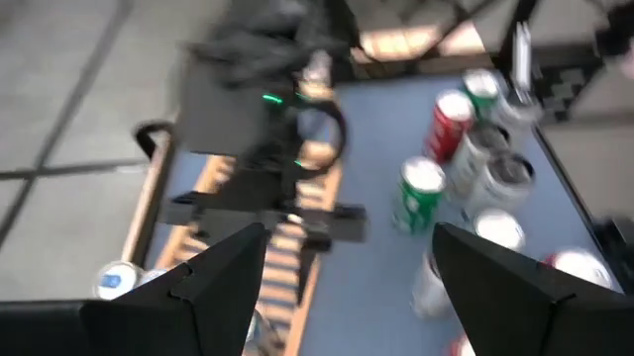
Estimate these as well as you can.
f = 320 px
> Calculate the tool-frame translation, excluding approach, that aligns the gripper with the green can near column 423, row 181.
Right 13.0 cm / down 9.5 cm.
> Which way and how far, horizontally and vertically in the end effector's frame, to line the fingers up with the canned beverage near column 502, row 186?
Right 21.4 cm / down 8.4 cm.
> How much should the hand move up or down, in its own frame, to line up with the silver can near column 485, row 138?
Down 3.9 cm.
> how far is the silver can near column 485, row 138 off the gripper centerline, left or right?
Right 21.7 cm.
